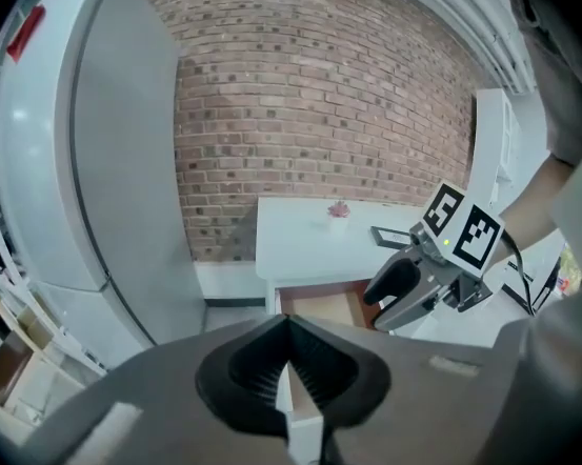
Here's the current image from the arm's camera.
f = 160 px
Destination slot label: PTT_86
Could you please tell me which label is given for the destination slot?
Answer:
PTT_86
how far behind the surface at (327,266), depth-wise, is the surface at (302,249)? [centimeters]
Answer:
5.0
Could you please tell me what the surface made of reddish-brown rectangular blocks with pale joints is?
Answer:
A brick wall
Determine the distance from the spot at (325,306) to the surface at (327,266). [centimeters]
Answer:
24.4
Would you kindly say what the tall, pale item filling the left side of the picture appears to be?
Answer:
A refrigerator or tall cabinet
I'd like to know which is nearer the camera: the surface at (362,226) or the surface at (344,159).
Answer:
surface at (362,226)
what is distance of the spot at (325,306) to the camera
[centimeters]
Answer:
45.8
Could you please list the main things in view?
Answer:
Brick wall, white desk, open drawer, tall pale appliance or cabinet, grippers, square black-and-white markers, person's arm
